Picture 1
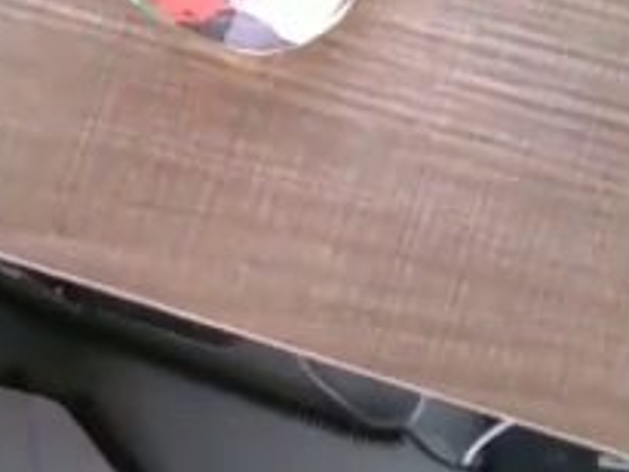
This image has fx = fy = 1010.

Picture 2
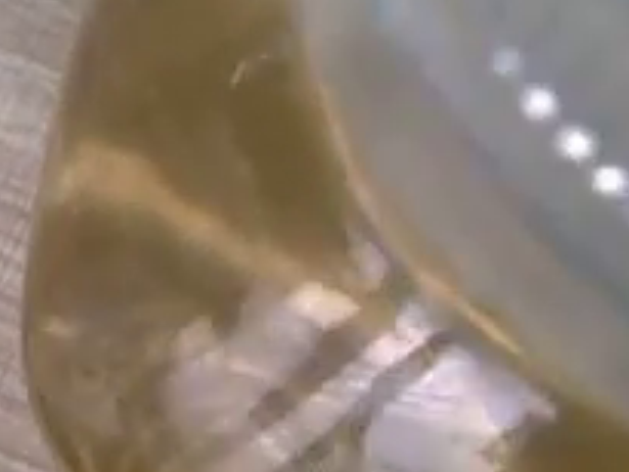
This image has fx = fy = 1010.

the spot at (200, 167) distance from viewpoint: 18.7 centimeters
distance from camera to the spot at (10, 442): 17.7 centimeters
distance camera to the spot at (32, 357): 18.0 centimeters
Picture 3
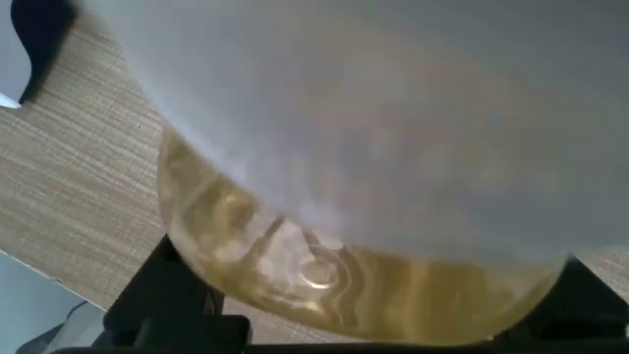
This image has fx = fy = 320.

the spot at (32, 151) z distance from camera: 19.2 centimeters
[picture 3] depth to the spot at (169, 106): 18.9 centimeters
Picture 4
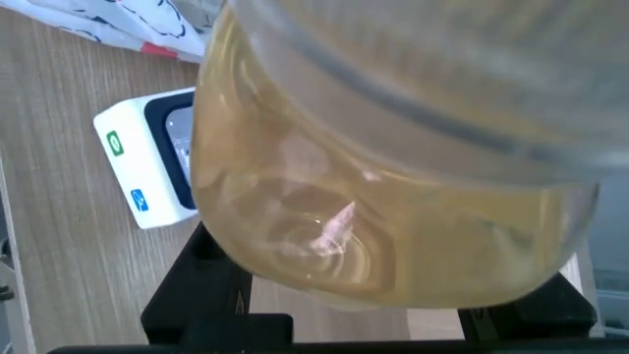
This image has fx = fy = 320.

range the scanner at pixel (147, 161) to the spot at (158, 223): 4.7 centimeters
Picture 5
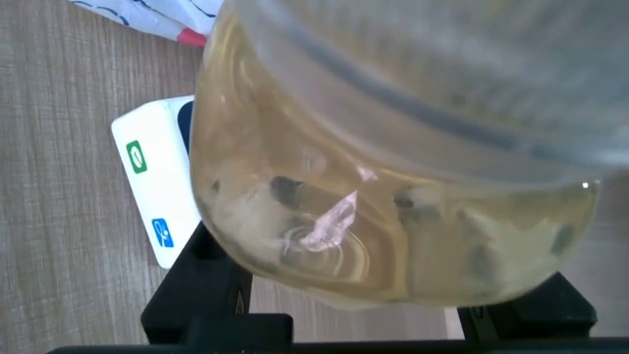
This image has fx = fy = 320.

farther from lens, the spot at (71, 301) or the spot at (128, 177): the spot at (128, 177)
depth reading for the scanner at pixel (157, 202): 17.5 centimeters
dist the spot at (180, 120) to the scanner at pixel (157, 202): 4.7 centimeters
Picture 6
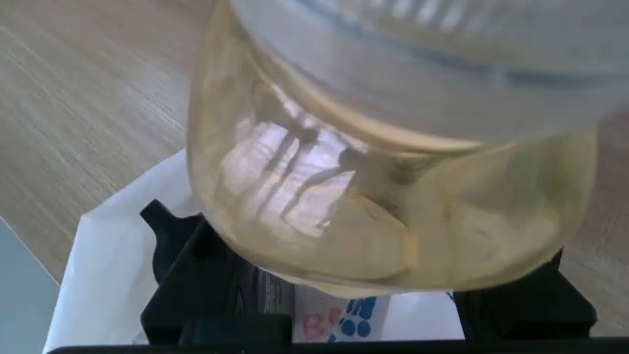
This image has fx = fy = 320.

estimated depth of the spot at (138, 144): 30.6 centimeters
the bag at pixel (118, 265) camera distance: 19.8 centimeters
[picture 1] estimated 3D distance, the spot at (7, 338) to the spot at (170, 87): 74.1 centimeters
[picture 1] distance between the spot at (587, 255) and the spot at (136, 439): 73.6 centimeters
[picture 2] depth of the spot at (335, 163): 19.4 centimeters
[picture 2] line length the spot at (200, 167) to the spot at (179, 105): 1.4 centimeters
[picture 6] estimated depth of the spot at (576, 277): 21.9 centimeters
